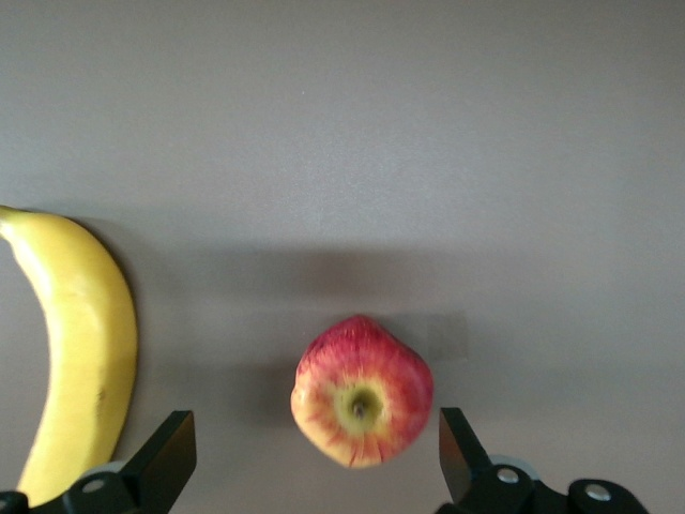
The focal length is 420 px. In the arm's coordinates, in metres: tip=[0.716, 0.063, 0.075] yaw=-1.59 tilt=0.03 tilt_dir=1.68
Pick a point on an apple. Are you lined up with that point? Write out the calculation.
Apple: at (362, 393)
Spot straight below the gripper: (325, 388)
Offset right in the picture ≈ 0.017 m
Offset up in the picture ≈ -0.004 m
Picture right, in the arm's axes = (cos(yaw), sin(yaw)) = (cos(-1.59), sin(-1.59)) = (-0.019, -1.000)
Picture up, in the arm's axes = (-sin(yaw), cos(yaw)) = (1.000, -0.019)
Move = offset right * picture right + offset up * picture up = 0.017 * (-0.019, -1.000) + (-0.004) * (1.000, -0.019) = (-0.004, -0.017) m
New position = tip + move = (0.716, 0.063) + (-0.004, -0.017) = (0.712, 0.046) m
Length of the move = sqrt((-0.004)^2 + (-0.017)^2) = 0.017 m
Lined up (within 0.02 m)? 0.017 < 0.02, so yes
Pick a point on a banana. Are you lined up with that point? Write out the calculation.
Banana: at (77, 281)
Spot straight below the gripper: (325, 388)
Offset right in the picture ≈ -0.132 m
Offset up in the picture ≈ 0.049 m
Picture right, in the arm's axes = (cos(yaw), sin(yaw)) = (cos(-1.59), sin(-1.59)) = (-0.019, -1.000)
Picture up, in the arm's axes = (-sin(yaw), cos(yaw)) = (1.000, -0.019)
Move = offset right * picture right + offset up * picture up = -0.132 * (-0.019, -1.000) + 0.049 * (1.000, -0.019) = (0.052, 0.131) m
New position = tip + move = (0.716, 0.063) + (0.052, 0.131) = (0.768, 0.194) m
Length of the move = sqrt(0.052^2 + 0.131^2) = 0.141 m
Lined up (within 0.02 m)? 0.141 >= 0.02, so no
